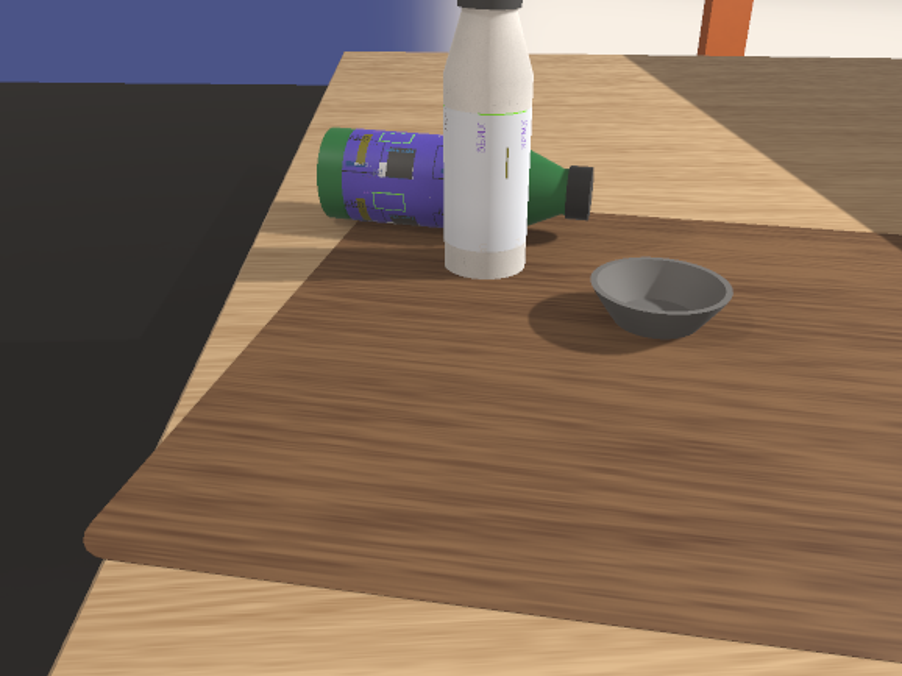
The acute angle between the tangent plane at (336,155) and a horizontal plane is 50 deg.
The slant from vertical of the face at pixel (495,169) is 0 deg.
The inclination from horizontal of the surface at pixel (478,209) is 90 deg.
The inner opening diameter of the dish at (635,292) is 0.059 m.
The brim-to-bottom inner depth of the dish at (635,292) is 0.016 m.
